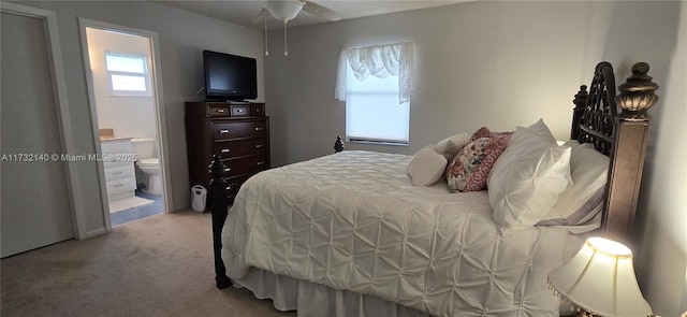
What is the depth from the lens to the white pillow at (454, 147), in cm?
220.1
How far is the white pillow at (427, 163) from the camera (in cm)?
202.0
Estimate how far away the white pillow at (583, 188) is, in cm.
128.5
